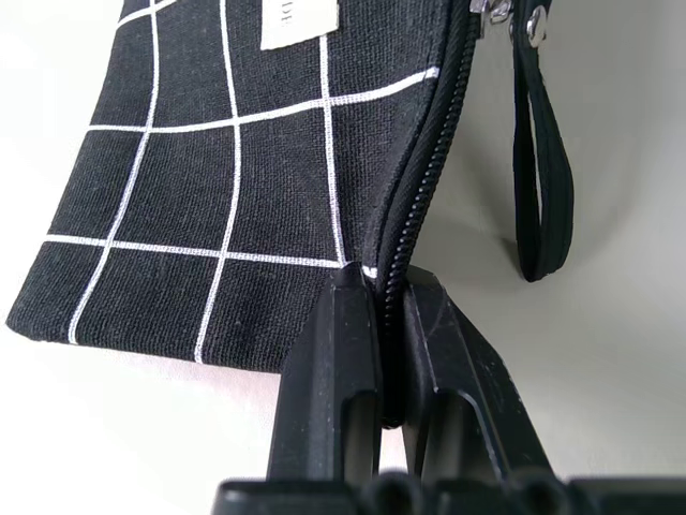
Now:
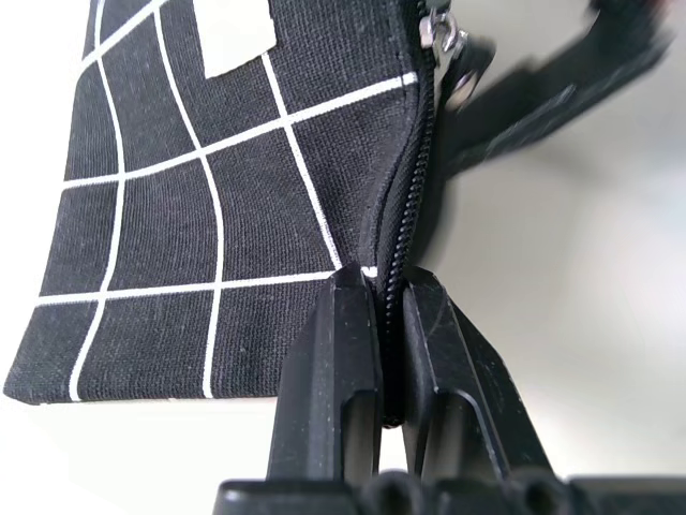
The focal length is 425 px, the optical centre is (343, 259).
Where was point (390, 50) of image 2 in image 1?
moved
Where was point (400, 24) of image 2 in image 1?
moved
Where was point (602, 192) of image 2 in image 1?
out of view
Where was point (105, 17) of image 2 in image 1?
out of view
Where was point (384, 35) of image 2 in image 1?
moved
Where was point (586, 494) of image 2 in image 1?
on the gripper
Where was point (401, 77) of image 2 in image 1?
moved
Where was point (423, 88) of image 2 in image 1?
moved
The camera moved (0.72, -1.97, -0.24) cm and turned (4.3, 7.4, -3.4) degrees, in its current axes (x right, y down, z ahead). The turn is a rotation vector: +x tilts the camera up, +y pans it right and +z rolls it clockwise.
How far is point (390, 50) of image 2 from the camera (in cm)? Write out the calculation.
Match in image 1: it moved, so can't triangulate
Depth ≈ 10.0 cm
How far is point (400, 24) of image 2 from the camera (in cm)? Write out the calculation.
Match in image 1: it moved, so can't triangulate
Depth ≈ 9.6 cm
